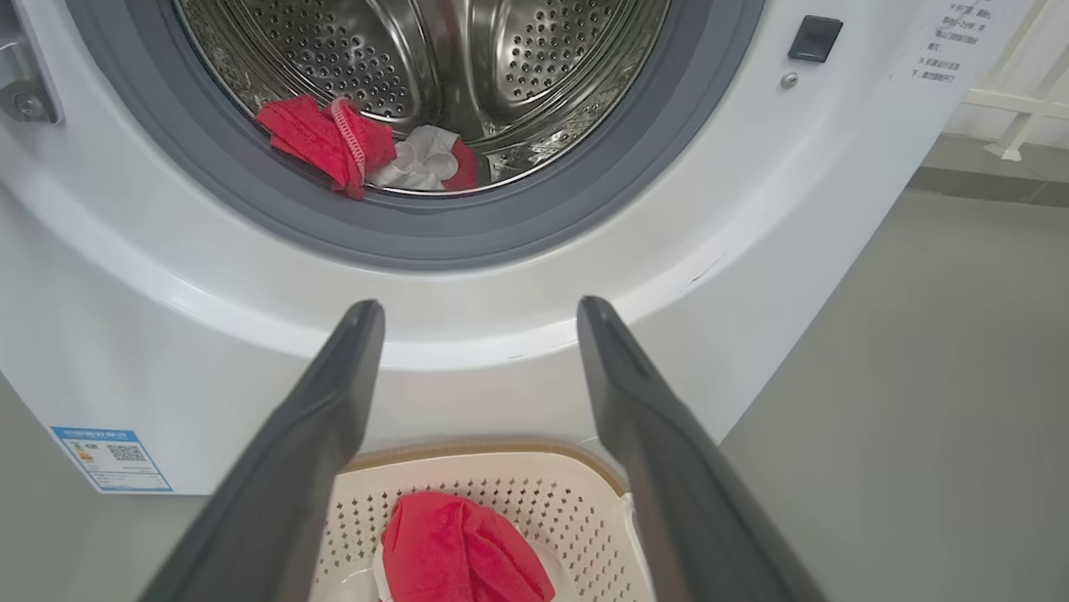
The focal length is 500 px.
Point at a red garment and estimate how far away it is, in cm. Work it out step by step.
Pixel: (463, 566)
Edge pixels: (382, 551), (534, 551)
Apparent size = 534 - 382 = 152 px
True size: about 13.4 cm
Distance = focal length * true size / apparent size = 500 * 13.4 / 152 = 44.1 cm
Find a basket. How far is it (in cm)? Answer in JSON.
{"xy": [548, 490], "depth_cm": 46.3}
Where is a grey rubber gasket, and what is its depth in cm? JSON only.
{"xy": [390, 231], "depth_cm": 33.0}
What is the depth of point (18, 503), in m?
0.484
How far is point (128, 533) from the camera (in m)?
0.475
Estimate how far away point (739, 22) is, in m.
0.252
